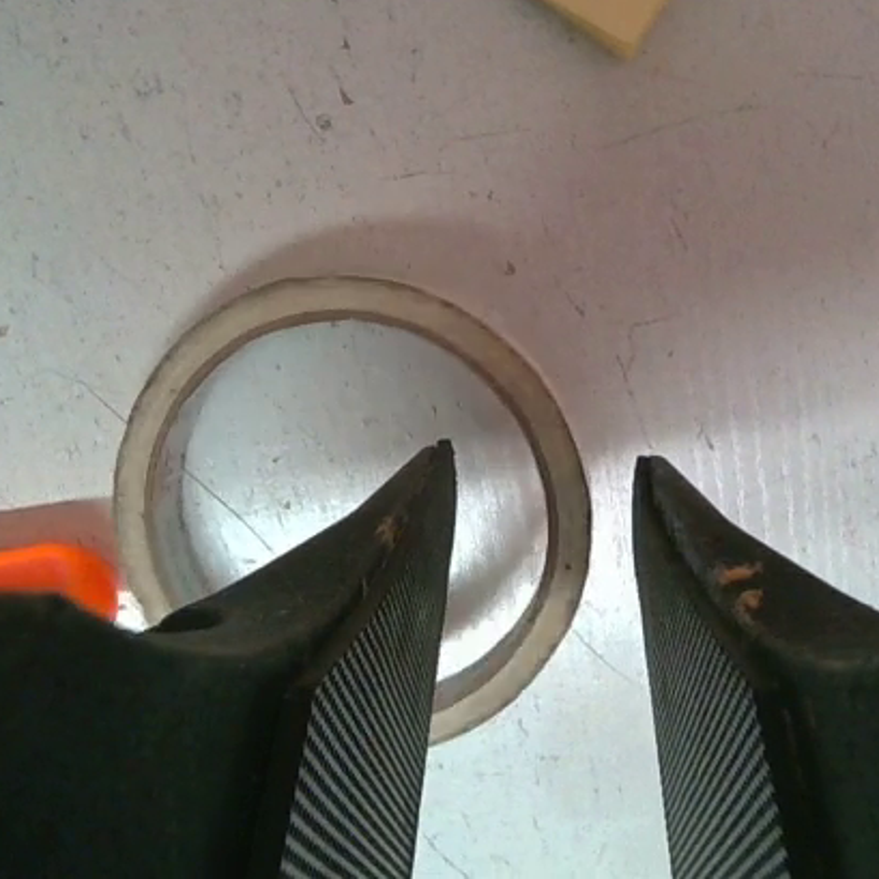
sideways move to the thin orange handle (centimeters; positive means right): -9.2
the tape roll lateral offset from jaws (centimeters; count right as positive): -1.6
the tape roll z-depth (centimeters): 18.2
